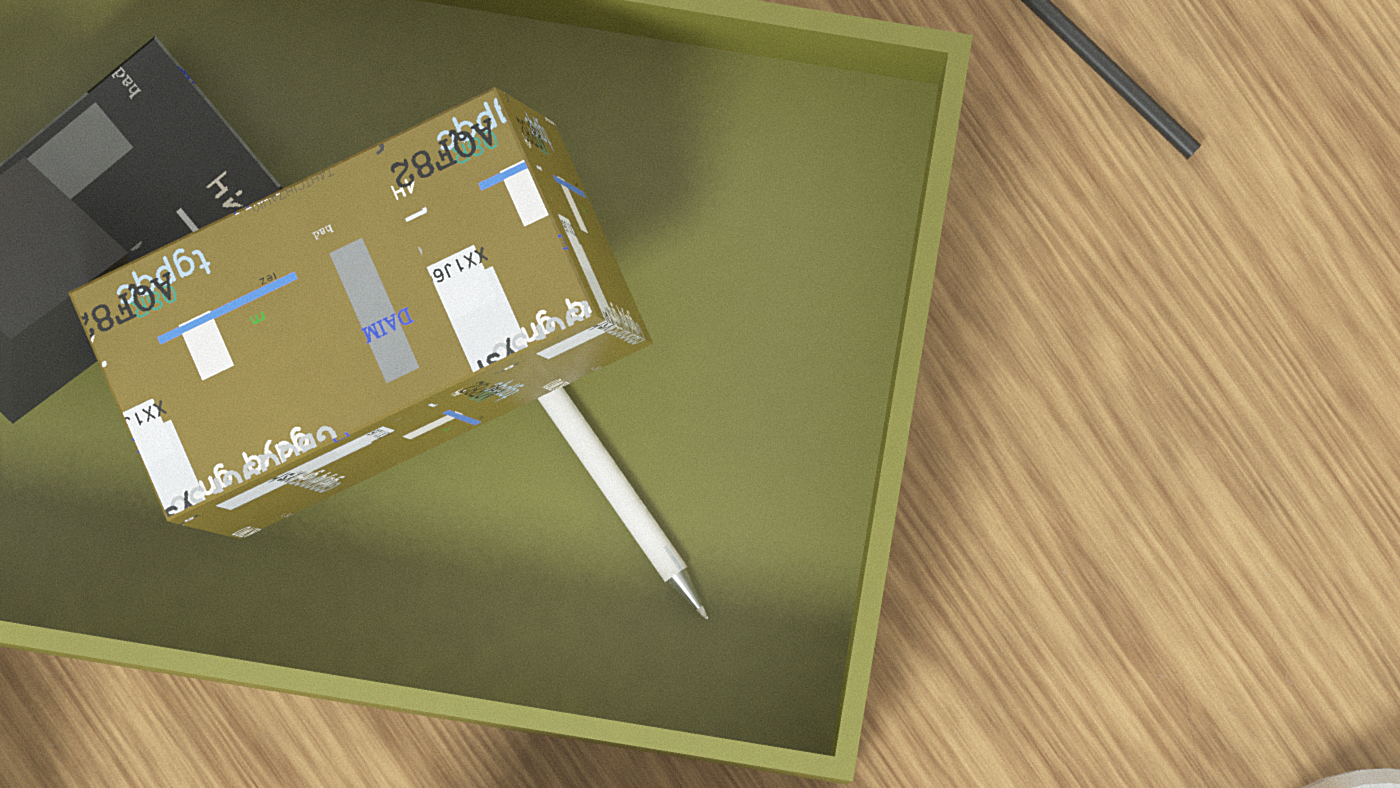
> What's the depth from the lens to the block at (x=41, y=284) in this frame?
1.72 m
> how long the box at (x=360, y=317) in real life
0.14 m
